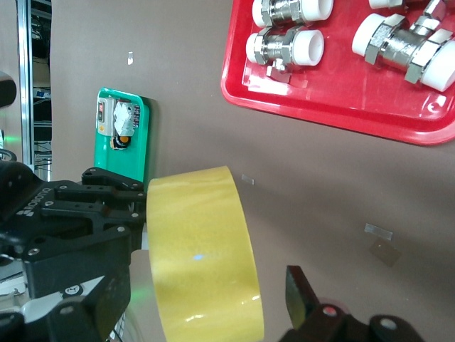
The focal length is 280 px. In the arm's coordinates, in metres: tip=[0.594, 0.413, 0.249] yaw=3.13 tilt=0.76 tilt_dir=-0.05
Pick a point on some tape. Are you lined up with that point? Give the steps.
Tape: at (206, 283)
Going straight down, the gripper lands at: (219, 268)
Error right in the image ≈ -0.006 m
Error up in the image ≈ -0.009 m
Image right, in the arm's axes = (cos(yaw), sin(yaw)) = (cos(3.13), sin(3.13)) = (-1.000, 0.012)
Image up, in the arm's axes = (-sin(yaw), cos(yaw)) = (-0.012, -1.000)
Move = error right × image right + error up × image up = -0.006 × (-1.000, 0.012) + (-0.009) × (-0.012, -1.000) = (0.006, 0.009) m
New position = tip + move = (0.594, 0.413) + (0.006, 0.009) = (0.600, 0.422) m
Length of the move = √(0.006² + 0.009²) = 0.011 m
Lined up (within 0.02 m)? 0.011 < 0.02, so yes
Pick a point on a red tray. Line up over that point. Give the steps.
Red tray: at (345, 92)
Going straight down, the gripper lands at: (219, 268)
Error right in the image ≈ -0.019 m (as if seen from straight overhead; perspective puts the point's pixel right of the landing spot)
Error up in the image ≈ 0.141 m
Image right, in the arm's axes = (cos(yaw), sin(yaw)) = (cos(3.13), sin(3.13)) = (-1.000, 0.012)
Image up, in the arm's axes = (-sin(yaw), cos(yaw)) = (-0.012, -1.000)
Move = error right × image right + error up × image up = -0.019 × (-1.000, 0.012) + 0.141 × (-0.012, -1.000) = (0.017, -0.141) m
New position = tip + move = (0.594, 0.413) + (0.017, -0.141) = (0.611, 0.272) m
Length of the move = √(0.017² + (-0.141)²) = 0.142 m
Lined up to begin with (within 0.02 m)? 0.142 ≥ 0.02, so no
